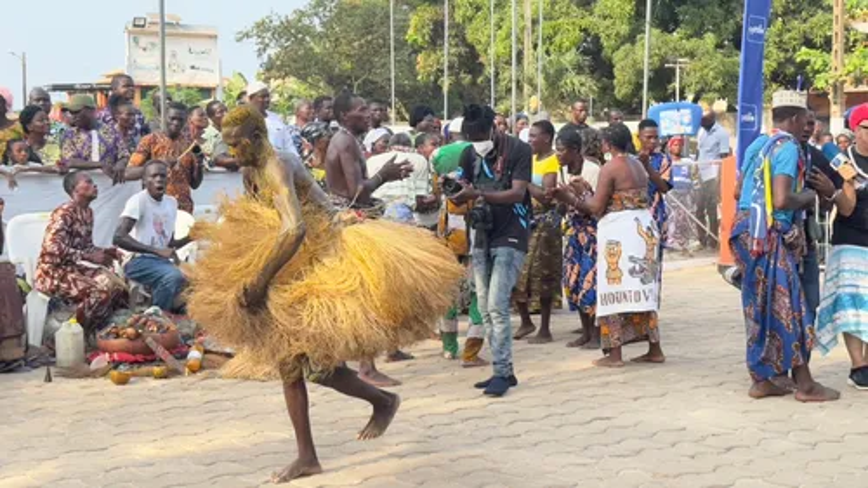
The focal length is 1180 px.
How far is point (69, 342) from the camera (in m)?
8.859
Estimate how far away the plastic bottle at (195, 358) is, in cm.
873.4
